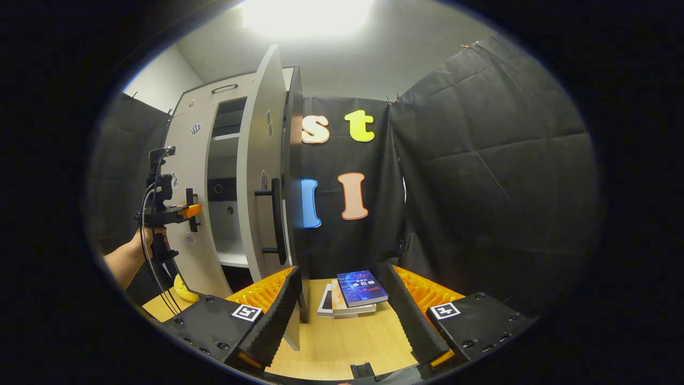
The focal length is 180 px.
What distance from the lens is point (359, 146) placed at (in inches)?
43.84

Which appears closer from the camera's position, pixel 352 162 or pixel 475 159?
pixel 475 159

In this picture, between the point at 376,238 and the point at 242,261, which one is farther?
the point at 376,238

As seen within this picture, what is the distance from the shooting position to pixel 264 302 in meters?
0.08

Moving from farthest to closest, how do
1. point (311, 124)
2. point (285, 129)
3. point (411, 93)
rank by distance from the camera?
point (311, 124) → point (411, 93) → point (285, 129)

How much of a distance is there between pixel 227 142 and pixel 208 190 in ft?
1.27

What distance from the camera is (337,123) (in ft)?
3.63

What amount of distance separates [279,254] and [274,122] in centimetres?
30.9

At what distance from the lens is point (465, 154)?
1.710ft

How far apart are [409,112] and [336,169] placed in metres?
0.62

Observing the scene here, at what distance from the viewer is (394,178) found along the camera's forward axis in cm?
107.3

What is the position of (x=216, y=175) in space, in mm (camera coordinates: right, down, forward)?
(-627, -116, 682)

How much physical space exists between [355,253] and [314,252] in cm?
26.5

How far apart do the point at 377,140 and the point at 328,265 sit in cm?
101.1

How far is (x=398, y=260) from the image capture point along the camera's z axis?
1043mm

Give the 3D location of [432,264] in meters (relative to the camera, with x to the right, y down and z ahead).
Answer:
(0.478, 0.420, 0.780)

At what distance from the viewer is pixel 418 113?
0.78 m

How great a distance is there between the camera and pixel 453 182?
2.004 feet

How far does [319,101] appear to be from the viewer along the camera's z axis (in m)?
1.10

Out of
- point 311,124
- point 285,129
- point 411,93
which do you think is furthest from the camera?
point 311,124

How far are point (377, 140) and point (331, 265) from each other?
3.296 feet

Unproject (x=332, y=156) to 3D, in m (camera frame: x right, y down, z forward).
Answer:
(-0.074, -0.289, 1.087)

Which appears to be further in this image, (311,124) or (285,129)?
(311,124)
